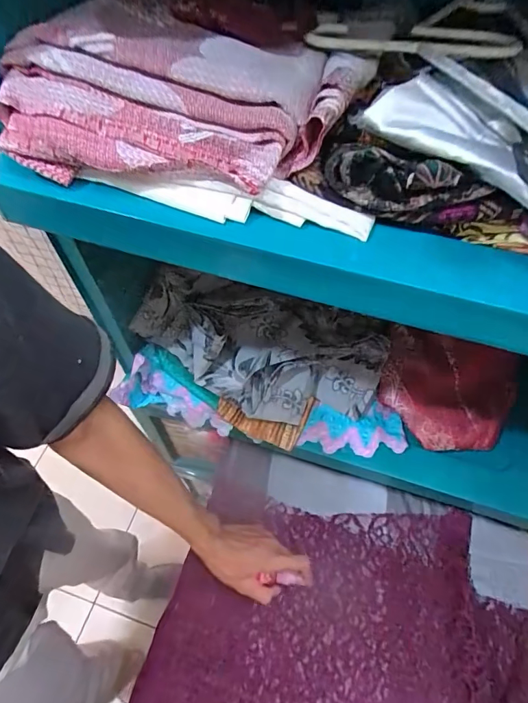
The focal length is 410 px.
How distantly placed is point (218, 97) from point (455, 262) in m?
0.213

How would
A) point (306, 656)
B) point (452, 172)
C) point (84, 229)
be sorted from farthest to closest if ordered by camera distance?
point (306, 656) → point (84, 229) → point (452, 172)

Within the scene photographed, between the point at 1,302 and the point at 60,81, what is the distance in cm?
17.3

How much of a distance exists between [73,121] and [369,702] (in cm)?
73.7

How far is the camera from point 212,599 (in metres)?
0.602

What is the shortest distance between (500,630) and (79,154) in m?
0.766

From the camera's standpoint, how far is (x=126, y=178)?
0.314 m

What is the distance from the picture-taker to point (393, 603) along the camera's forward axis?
1.980ft

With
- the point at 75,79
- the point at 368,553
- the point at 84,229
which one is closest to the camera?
the point at 75,79

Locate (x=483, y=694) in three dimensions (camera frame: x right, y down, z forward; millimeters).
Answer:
(286, 448, 544)

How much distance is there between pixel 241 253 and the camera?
30.9cm

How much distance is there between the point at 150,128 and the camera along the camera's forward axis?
0.298m

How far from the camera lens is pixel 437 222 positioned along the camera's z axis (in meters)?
0.302

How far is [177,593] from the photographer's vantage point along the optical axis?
603mm

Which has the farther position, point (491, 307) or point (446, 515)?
point (446, 515)

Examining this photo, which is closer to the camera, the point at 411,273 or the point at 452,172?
the point at 452,172

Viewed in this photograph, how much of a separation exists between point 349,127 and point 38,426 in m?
0.343

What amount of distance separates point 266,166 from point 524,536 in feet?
2.206

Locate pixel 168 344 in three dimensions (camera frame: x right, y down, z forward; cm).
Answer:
(-15.6, -1.1, 67.1)

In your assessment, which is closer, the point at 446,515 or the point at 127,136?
the point at 127,136

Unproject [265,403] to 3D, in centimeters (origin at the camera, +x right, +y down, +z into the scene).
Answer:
(0.2, 7.4, 59.1)

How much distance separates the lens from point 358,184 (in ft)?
0.943

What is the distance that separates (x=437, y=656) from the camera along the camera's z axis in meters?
0.569
